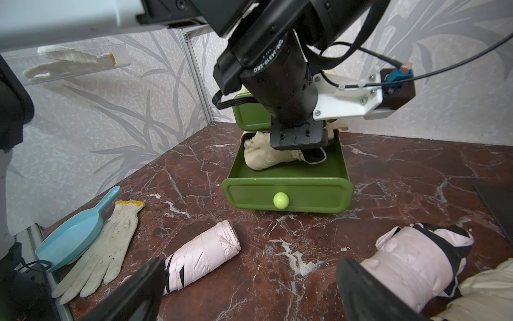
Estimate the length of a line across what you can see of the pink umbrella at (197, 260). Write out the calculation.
Physical size ≈ 5.9 cm
Endpoints: (186, 243), (206, 274)
Size in pixels = sqrt((206 - 186)^2 + (274 - 243)^2) = 37 px
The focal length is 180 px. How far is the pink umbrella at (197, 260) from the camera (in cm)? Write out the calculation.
Distance = focal length * physical size / size in pixels = 180 * 5.9 / 37 = 28.7 cm
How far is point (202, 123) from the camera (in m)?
0.963
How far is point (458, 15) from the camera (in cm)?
38.5
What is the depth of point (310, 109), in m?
0.201
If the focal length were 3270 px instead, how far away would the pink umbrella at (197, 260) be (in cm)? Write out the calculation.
Distance = focal length * physical size / size in pixels = 3270 * 5.9 / 37 = 521.4 cm
